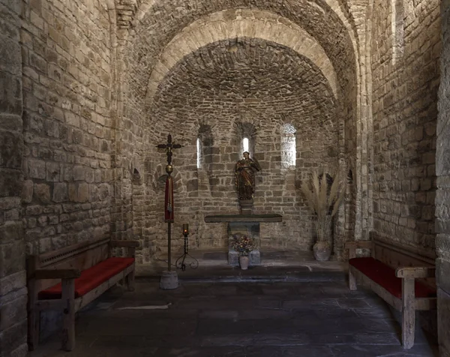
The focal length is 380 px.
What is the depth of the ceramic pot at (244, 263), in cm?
688.3
